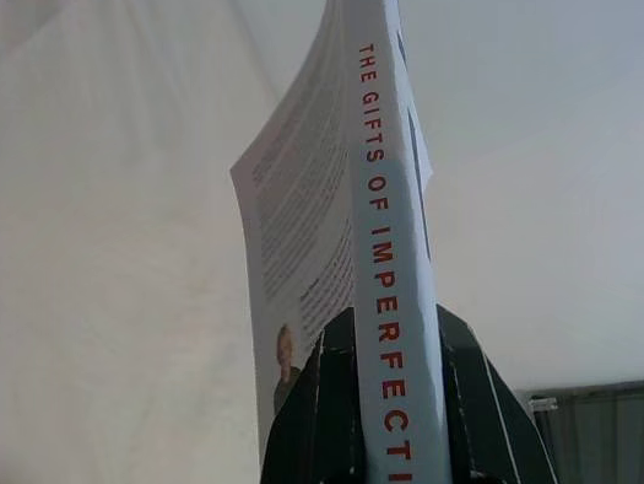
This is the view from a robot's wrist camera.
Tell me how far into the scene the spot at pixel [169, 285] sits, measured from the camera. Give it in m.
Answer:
0.500 meters
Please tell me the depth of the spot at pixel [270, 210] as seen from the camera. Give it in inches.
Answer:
7.4 inches
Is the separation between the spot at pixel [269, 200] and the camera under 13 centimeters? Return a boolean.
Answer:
false
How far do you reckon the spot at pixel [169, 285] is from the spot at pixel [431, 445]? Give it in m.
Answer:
0.468 meters
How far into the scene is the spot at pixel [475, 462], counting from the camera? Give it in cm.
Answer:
6.1 centimeters
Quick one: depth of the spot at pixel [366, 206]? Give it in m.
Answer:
0.083 meters
